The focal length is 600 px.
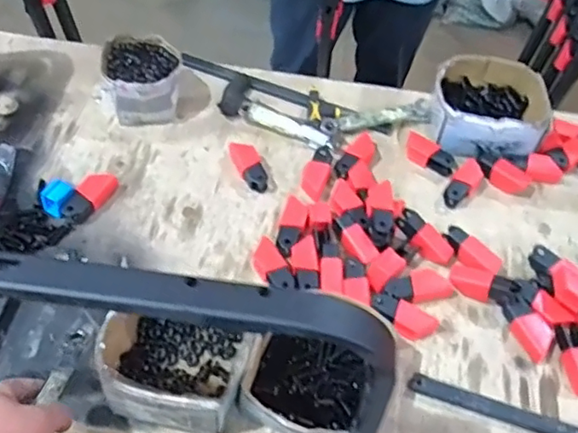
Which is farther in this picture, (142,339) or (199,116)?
(199,116)

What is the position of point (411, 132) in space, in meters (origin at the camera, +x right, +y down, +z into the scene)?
(0.199, -0.136, 0.967)

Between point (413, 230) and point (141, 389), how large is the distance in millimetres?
418

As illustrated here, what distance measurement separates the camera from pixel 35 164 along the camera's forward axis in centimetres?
88.4

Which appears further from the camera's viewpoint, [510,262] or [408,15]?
[408,15]

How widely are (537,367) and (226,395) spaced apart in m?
0.404

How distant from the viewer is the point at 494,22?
2710 mm

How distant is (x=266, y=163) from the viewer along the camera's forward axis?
89.5 cm

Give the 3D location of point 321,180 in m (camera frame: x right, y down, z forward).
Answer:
(0.048, -0.053, 0.873)

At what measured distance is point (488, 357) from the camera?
758 mm

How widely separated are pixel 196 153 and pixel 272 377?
38.3 centimetres

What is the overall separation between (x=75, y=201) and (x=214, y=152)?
221 millimetres

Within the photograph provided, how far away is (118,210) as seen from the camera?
84.4 centimetres

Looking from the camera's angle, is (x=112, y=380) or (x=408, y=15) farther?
(x=408, y=15)

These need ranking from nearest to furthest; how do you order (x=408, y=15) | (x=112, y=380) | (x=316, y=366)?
(x=112, y=380) → (x=316, y=366) → (x=408, y=15)

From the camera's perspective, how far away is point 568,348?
74.4 centimetres

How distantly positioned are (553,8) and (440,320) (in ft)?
2.227

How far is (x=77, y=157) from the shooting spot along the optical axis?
899 mm

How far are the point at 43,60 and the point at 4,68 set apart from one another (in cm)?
6.3

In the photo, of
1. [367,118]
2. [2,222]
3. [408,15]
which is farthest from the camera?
[408,15]

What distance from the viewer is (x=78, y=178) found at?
87.1 centimetres

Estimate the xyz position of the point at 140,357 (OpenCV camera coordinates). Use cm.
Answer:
(-17.5, 16.6, 70.1)

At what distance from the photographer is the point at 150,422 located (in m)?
0.660
